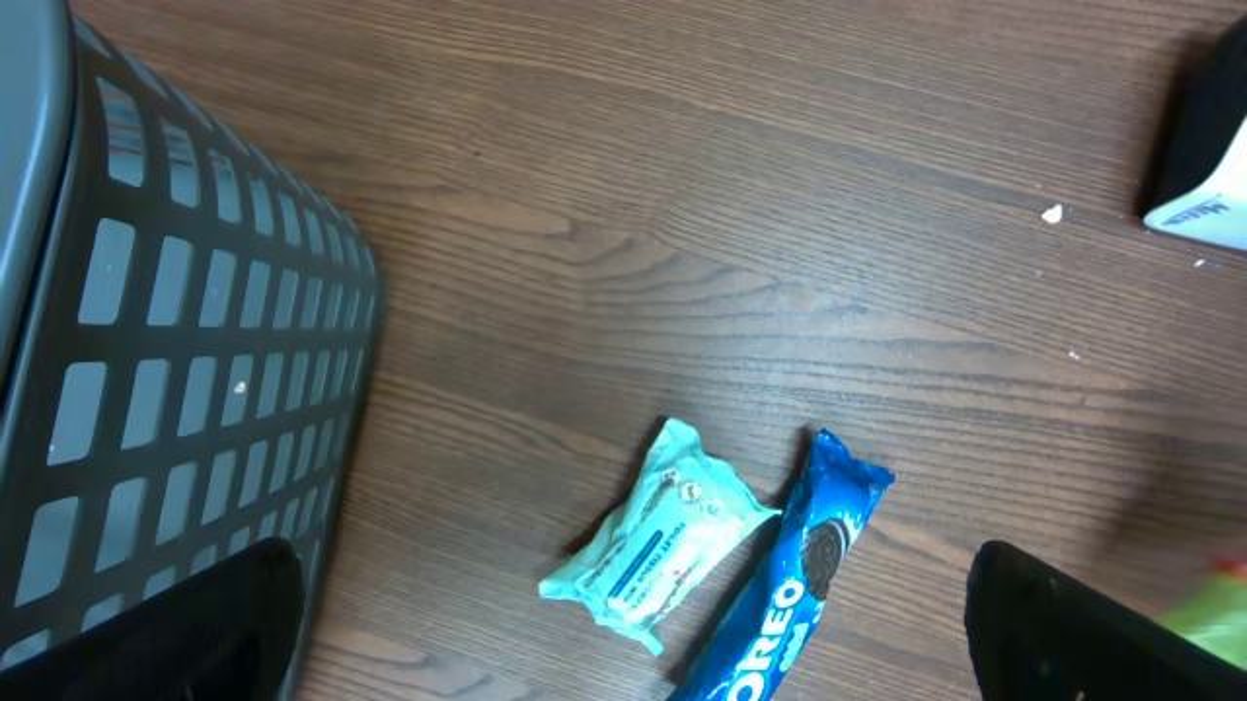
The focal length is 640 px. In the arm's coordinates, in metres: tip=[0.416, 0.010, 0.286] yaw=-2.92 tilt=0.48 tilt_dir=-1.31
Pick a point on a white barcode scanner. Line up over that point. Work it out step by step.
White barcode scanner: pixel (1197, 211)
Going straight down, the gripper lands at: (635, 417)
Error right in the picture ≈ 0.299 m
Error up in the picture ≈ 0.118 m
Picture right, in the arm's axes = (cos(yaw), sin(yaw)) = (cos(-2.92), sin(-2.92)) = (-0.976, -0.220)
Picture up, in the arm's axes = (-sin(yaw), cos(yaw)) = (0.220, -0.976)
Move = error right · picture right + error up · picture up = 0.299 · (-0.976, -0.220) + 0.118 · (0.220, -0.976) = (-0.266, -0.181) m
Goal = tip + move = (0.416, 0.010) + (-0.266, -0.181) = (0.150, -0.171) m
Length of the move = √((-0.266)² + (-0.181)²) = 0.322 m
Lined up before the move (within 0.02 m)? 0.322 ≥ 0.02, so no
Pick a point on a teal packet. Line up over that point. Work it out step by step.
Teal packet: pixel (690, 513)
Going straight down, the gripper lands at: (635, 417)
Error right in the picture ≈ 0.032 m
Error up in the picture ≈ -0.051 m
Picture right, in the arm's axes = (cos(yaw), sin(yaw)) = (cos(-2.92), sin(-2.92)) = (-0.976, -0.220)
Picture up, in the arm's axes = (-sin(yaw), cos(yaw)) = (0.220, -0.976)
Move = error right · picture right + error up · picture up = 0.032 · (-0.976, -0.220) + (-0.051) · (0.220, -0.976) = (-0.042, 0.043) m
Goal = tip + move = (0.416, 0.010) + (-0.042, 0.043) = (0.374, 0.053) m
Length of the move = √((-0.042)² + 0.043²) = 0.060 m
Lined up before the move (within 0.02 m)? 0.060 ≥ 0.02, so no
